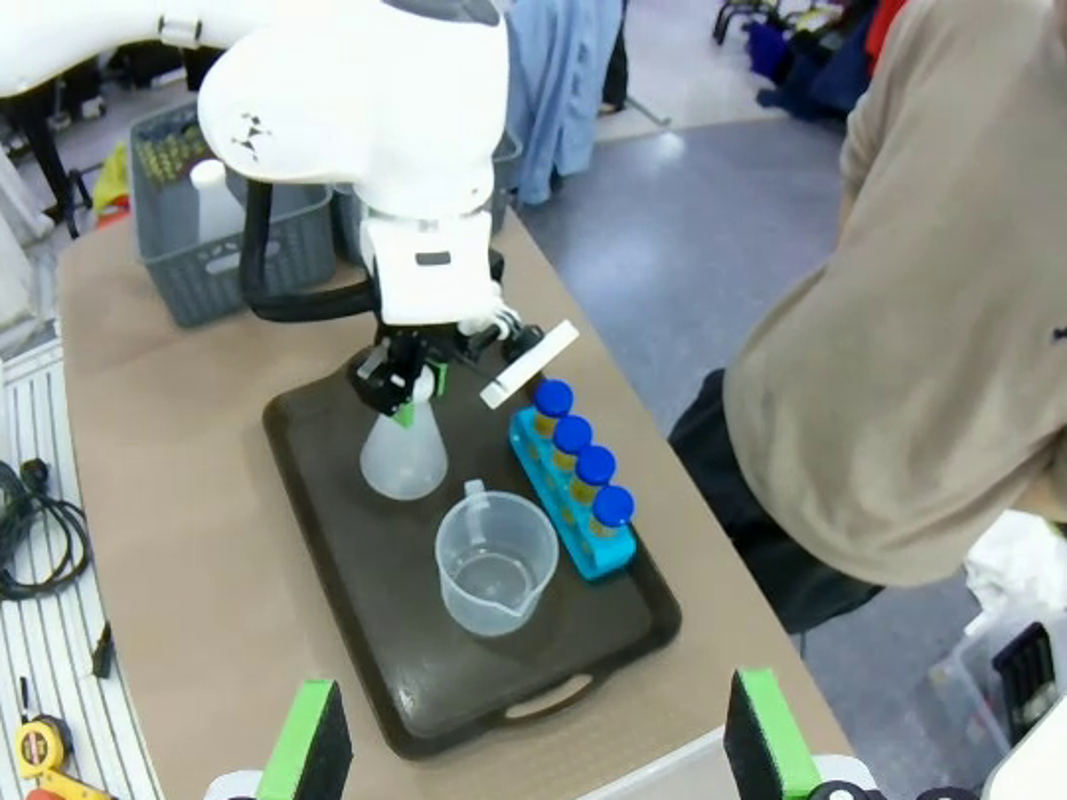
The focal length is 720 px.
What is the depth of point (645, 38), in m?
2.811
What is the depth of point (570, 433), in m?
0.607
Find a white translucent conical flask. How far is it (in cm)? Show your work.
Location: (400, 459)
Opposite edges: (364, 443), (438, 431)
Apparent size = sqrt((438 - 364)^2 + (443 - 431)^2) = 75 px
Physical size: about 7.0 cm
Depth = focal length * physical size / apparent size = 720 * 7.0 / 75 = 67.2 cm
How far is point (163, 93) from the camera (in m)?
2.336
